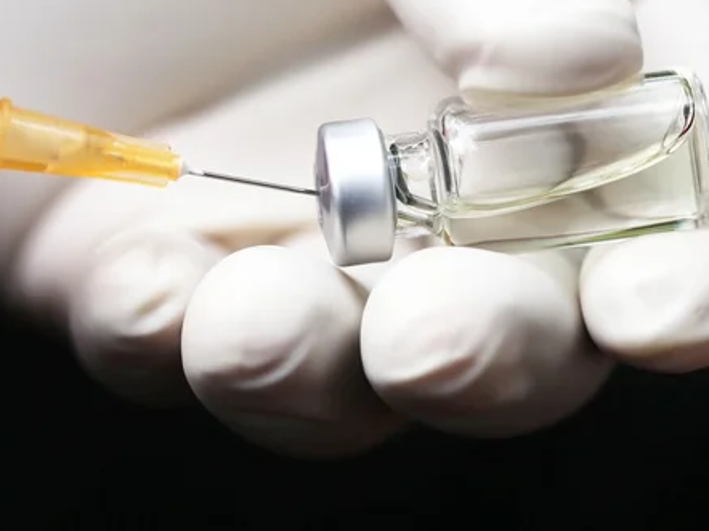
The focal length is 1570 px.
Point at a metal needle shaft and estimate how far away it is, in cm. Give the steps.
Pixel: (251, 182)
Endpoints: (185, 170), (318, 193)
Size in pixels = √((318 − 185)² + (193 − 170)²) = 135 px
Physical size ≈ 1.2 cm
Distance from the camera = focal length × physical size / size in pixels = 1570 × 1.2 / 135 = 14.0 cm
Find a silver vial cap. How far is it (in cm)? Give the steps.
Pixel: (355, 193)
Endpoints: (347, 121), (363, 263)
Size in pixels = √((363 − 347)² + (263 − 121)²) = 143 px
Physical size ≈ 1.2 cm
Distance from the camera = focal length × physical size / size in pixels = 1570 × 1.2 / 143 = 13.2 cm
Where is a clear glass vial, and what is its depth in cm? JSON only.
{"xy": [523, 174], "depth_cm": 14.5}
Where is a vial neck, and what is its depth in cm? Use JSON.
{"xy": [417, 182], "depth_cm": 14.8}
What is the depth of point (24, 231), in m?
0.156
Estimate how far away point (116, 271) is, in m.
0.141
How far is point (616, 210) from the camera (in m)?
0.146
